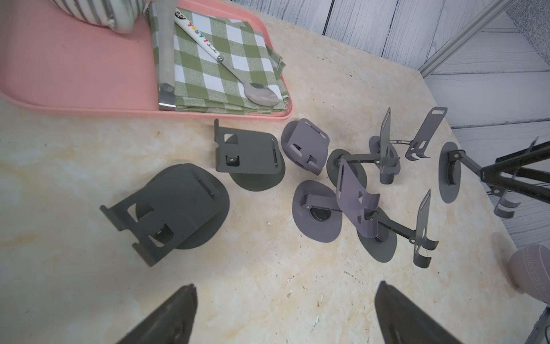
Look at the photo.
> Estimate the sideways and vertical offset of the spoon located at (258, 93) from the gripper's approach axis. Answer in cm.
3.3 cm left / 6.9 cm up
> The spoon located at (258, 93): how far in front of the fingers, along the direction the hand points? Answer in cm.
24.0 cm
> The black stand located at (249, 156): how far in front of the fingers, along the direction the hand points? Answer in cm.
15.8 cm
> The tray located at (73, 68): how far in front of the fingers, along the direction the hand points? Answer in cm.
16.4 cm
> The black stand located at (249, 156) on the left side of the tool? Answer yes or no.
yes
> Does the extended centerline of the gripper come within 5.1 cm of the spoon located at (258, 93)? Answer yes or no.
no
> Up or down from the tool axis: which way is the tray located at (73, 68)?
up
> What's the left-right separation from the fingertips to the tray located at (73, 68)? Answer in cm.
21.4 cm left
